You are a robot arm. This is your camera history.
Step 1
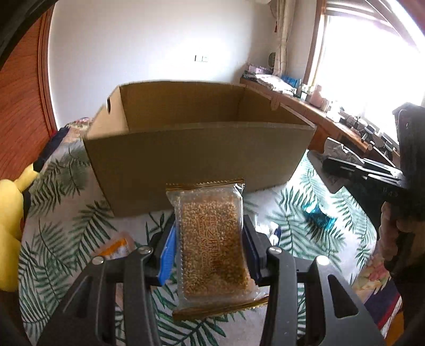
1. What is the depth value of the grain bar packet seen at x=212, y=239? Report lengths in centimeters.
I'd estimate 10.1 cm.
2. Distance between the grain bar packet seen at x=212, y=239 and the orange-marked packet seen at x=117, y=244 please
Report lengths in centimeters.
I get 12.1 cm.
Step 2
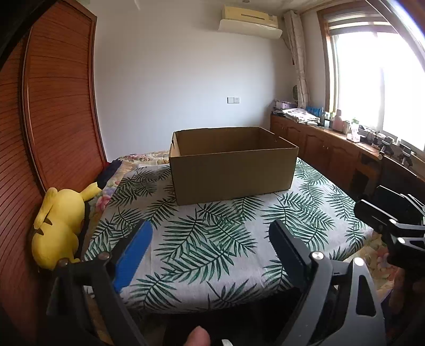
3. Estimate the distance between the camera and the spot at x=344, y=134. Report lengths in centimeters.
About 117.0 cm from the camera.
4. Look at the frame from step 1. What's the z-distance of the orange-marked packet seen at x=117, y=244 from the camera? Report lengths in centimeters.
The camera is 14.8 cm from the orange-marked packet seen at x=117, y=244.
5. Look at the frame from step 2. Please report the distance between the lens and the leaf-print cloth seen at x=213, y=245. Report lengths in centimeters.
27.0 cm, roughly.
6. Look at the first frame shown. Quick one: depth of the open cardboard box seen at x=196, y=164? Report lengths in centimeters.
I'd estimate 17.2 cm.
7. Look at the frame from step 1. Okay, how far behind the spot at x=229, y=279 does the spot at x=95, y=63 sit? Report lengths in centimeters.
Roughly 102.5 cm.
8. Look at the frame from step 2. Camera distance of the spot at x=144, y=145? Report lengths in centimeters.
Roughly 210.0 cm.
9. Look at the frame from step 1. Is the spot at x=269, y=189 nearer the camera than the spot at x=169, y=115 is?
Yes
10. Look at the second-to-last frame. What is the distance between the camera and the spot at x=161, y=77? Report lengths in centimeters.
I'd estimate 158.6 cm.
